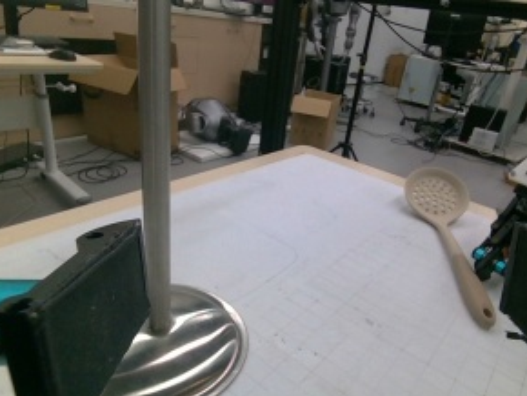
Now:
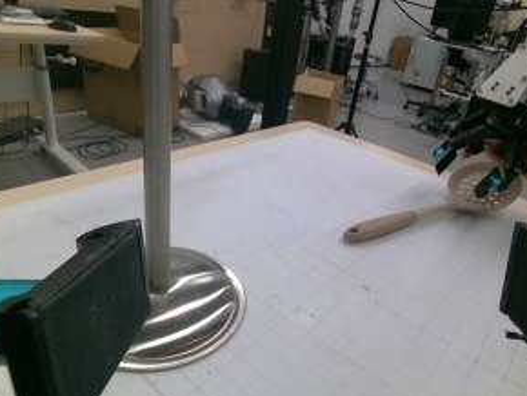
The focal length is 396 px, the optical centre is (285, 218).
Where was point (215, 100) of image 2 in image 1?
[213, 122]
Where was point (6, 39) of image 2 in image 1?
[6, 69]
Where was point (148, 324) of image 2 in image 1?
[147, 367]
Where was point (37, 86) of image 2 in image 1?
[37, 113]
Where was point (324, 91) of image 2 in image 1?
[321, 111]
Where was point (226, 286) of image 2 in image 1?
[227, 323]
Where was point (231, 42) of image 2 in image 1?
[228, 65]
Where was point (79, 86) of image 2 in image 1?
[78, 111]
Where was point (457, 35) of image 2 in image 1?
[449, 52]
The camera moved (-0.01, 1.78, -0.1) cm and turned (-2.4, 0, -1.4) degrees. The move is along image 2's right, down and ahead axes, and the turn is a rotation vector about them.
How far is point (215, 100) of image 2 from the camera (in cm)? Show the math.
Same point in image 1: (213, 122)
Lens distortion: small
Without the rotation = (213, 122) rotated by (2.4, 0, 1.4) degrees = (215, 102)
Shift in y = 102 - 100 = 2 px, too small to triangulate
Depth ≈ 261.4 cm
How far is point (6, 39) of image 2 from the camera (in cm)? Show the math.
Same point in image 1: (6, 69)
Lens distortion: small
Without the rotation = (6, 69) rotated by (2.4, 0, 1.4) degrees = (5, 43)
Shift in y = 43 - 39 = 4 px, too small to triangulate
Depth ≈ 127.5 cm
